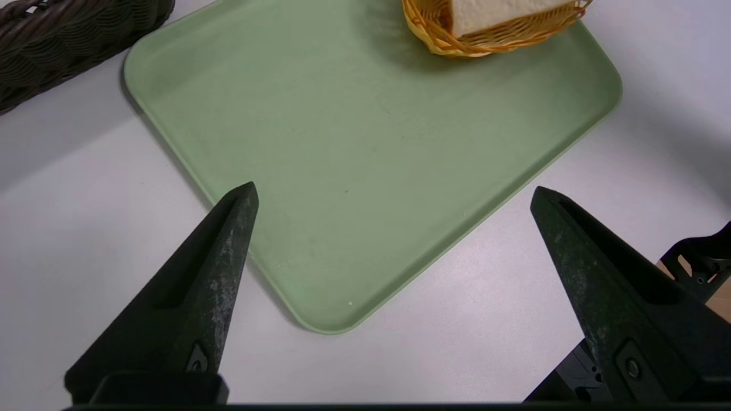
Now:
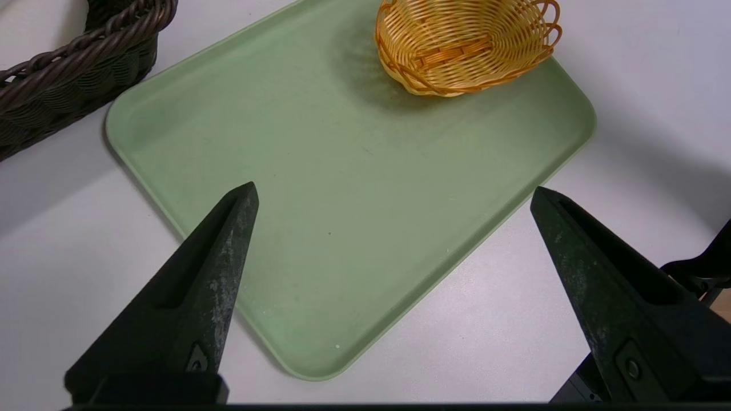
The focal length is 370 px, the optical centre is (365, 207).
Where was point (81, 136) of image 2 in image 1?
[99, 82]
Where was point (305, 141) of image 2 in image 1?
[324, 98]
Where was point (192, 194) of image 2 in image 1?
[210, 146]
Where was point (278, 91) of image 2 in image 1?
[298, 45]
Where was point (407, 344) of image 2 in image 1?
[419, 304]
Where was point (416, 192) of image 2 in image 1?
[434, 155]
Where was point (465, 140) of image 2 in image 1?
[487, 105]
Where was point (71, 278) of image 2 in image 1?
[91, 224]
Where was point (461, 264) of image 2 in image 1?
[476, 229]
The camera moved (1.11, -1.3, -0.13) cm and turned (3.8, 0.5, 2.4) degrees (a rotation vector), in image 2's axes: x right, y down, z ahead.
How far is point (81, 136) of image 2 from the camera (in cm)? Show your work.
Match in image 1: (99, 82)
Lens distortion: small
Without the rotation = (99, 82) rotated by (-3.8, -0.5, -2.4) degrees = (95, 119)
Disparity in y = 119 − 136 = -17 px
Pixels from centre = 119 − 207 = -88 px
Depth = (focal length × move down − pixels from centre × move ahead) ÷ disparity = (370 × (-1.3) − (-88) × (-0.13)) ÷ (-17) = (-481 − 11.44) ÷ (-17) = -492.44 ÷ (-17) = 29.0 cm
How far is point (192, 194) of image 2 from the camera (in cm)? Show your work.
Match in image 1: (210, 146)
Lens distortion: small
Without the rotation = (210, 146) rotated by (-3.8, -0.5, -2.4) degrees = (206, 177)
Disparity in y = 177 − 194 = -17 px
Pixels from centre = 177 − 207 = -30 px
Depth = (focal length × move down − pixels from centre × move ahead) ÷ disparity = (370 × (-1.3) − (-30) × (-0.13)) ÷ (-17) = (-481 − 3.9) ÷ (-17) = -484.9 ÷ (-17) = 28.5 cm
